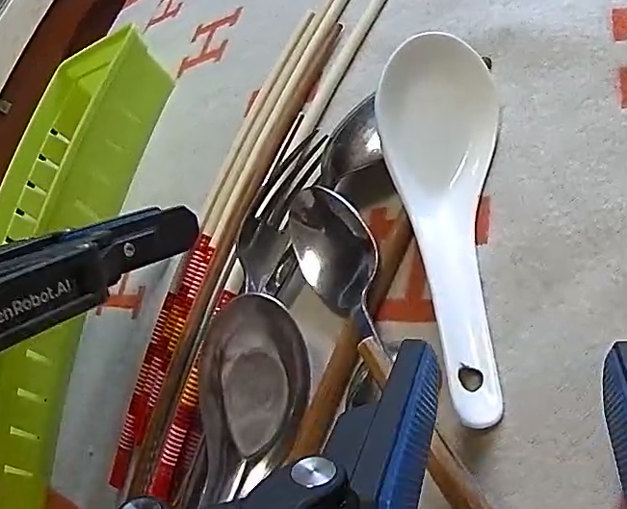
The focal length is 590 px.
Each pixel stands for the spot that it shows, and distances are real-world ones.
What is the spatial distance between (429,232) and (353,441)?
0.092m

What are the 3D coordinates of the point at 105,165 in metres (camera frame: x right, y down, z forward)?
(-0.121, -0.047, 0.319)

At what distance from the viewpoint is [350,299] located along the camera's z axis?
0.601 ft

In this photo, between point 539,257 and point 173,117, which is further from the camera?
point 173,117

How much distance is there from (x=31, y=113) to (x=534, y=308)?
0.503m

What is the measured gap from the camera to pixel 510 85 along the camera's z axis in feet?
0.613

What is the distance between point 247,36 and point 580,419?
27.1 centimetres

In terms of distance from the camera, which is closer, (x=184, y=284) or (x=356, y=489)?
(x=356, y=489)

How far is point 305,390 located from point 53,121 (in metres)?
0.316

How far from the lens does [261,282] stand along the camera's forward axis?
21.7cm

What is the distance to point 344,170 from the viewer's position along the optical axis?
0.201 m

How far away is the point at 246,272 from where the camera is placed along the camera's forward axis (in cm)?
22.2

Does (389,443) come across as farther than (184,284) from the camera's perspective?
No

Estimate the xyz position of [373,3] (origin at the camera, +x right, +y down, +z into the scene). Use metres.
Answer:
(0.022, -0.113, 0.251)

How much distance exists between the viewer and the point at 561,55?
0.178m

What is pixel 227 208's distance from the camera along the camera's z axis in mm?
253

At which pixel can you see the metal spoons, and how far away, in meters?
(262, 374), 0.190 meters

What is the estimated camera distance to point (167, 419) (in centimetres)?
22.9

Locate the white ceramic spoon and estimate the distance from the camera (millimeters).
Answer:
(440, 170), 180 millimeters
